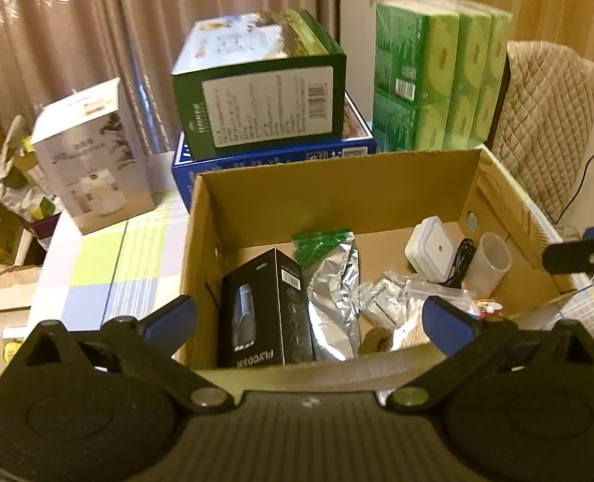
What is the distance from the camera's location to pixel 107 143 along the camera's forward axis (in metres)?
0.39

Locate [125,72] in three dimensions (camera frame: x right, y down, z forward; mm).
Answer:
(-709, -672, 1154)

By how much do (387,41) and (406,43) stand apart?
0.03 m

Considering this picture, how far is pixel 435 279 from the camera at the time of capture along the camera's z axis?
374mm

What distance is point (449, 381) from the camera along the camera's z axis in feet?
0.21

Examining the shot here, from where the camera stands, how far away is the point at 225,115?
38.3cm

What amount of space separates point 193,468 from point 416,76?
0.46 m

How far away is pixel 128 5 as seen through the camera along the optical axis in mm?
933

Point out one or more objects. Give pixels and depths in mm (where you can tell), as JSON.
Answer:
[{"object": "pale cup", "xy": [488, 262], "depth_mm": 324}, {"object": "small clear packet", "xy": [384, 299]}, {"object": "dark cable", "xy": [462, 260]}]

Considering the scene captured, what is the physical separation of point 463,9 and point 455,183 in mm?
264

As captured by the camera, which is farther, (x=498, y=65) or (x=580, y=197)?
(x=580, y=197)

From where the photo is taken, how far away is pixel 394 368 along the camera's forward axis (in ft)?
0.80

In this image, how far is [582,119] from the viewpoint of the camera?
62.0 cm

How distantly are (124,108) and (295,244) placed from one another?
0.30 meters

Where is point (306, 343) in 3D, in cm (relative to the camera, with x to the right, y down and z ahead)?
(0.8, 9.4, 30.4)

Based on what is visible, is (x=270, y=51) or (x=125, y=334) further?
(x=270, y=51)

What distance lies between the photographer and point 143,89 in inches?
49.09

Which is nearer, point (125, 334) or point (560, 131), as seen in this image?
point (125, 334)
